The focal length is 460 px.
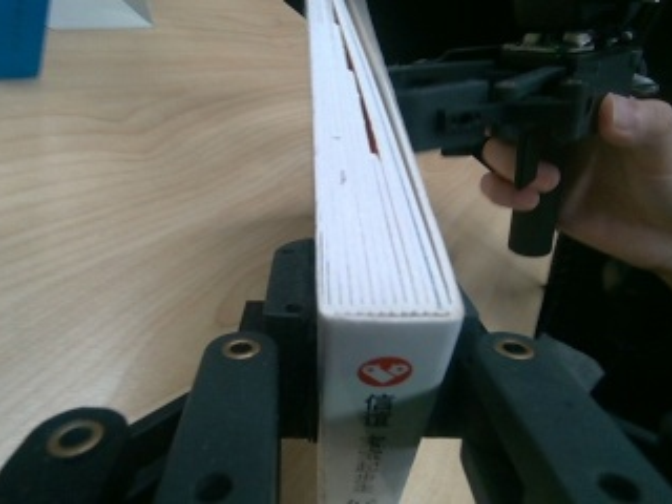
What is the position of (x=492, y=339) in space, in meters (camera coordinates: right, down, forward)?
(0.026, 0.014, 0.077)

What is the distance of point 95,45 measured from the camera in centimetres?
26.4

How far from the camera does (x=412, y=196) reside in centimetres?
7.9

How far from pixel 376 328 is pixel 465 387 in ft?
0.076

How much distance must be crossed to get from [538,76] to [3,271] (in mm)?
211

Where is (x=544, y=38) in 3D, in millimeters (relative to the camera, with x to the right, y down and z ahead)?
(103, -105, 231)

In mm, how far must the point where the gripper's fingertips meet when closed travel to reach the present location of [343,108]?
41

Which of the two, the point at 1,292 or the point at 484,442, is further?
the point at 1,292

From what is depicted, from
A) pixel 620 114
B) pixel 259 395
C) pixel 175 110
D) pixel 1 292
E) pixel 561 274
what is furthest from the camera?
pixel 561 274

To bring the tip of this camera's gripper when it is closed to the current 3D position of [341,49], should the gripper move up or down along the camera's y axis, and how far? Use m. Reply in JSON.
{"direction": "up", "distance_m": 0.067}

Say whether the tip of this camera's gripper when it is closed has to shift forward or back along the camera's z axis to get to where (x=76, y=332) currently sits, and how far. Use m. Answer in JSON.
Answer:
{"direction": "forward", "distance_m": 0.034}

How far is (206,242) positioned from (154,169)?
5.0 centimetres

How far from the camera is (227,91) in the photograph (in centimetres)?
31.3

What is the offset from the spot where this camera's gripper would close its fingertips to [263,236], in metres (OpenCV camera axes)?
(-0.039, -0.016, 0.119)

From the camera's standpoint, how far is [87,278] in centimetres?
16.3

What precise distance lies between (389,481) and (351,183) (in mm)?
57

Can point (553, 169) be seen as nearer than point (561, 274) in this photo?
Yes

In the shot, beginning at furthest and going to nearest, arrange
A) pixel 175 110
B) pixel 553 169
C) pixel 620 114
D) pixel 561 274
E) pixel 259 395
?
pixel 561 274, pixel 175 110, pixel 553 169, pixel 620 114, pixel 259 395

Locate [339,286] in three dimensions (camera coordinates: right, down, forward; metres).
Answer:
(0.000, 0.005, 0.065)

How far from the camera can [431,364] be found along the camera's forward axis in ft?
0.225

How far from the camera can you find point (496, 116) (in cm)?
18.4

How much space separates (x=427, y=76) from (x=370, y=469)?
0.191m

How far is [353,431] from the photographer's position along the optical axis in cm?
7.7

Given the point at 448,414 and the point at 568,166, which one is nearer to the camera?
the point at 448,414

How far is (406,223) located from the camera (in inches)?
2.93

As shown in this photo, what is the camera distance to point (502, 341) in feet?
0.251
